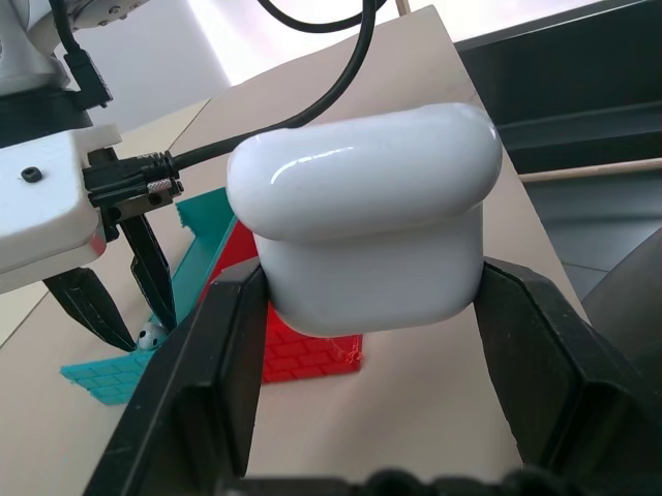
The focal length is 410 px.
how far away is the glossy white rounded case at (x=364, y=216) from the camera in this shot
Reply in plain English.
The camera is separated from the glossy white rounded case at (x=364, y=216) by 7.5 centimetres.

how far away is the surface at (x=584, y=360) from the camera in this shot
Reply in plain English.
The camera is separated from the surface at (x=584, y=360) by 6.0 centimetres.

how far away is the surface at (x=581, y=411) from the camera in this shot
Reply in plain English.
The camera is separated from the surface at (x=581, y=411) by 6.0 centimetres.

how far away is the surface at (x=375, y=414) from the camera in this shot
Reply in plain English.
The camera is separated from the surface at (x=375, y=414) by 14.6 centimetres.

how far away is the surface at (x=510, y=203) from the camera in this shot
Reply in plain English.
The camera is separated from the surface at (x=510, y=203) by 20.7 centimetres.

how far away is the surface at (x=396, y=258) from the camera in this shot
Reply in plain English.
The camera is separated from the surface at (x=396, y=258) by 8.5 centimetres.

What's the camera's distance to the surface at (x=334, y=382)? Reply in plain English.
The camera sees the surface at (x=334, y=382) at a depth of 16.5 centimetres.

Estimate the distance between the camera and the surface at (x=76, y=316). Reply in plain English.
From the viewpoint of this photo, the surface at (x=76, y=316) is 18.9 centimetres away.

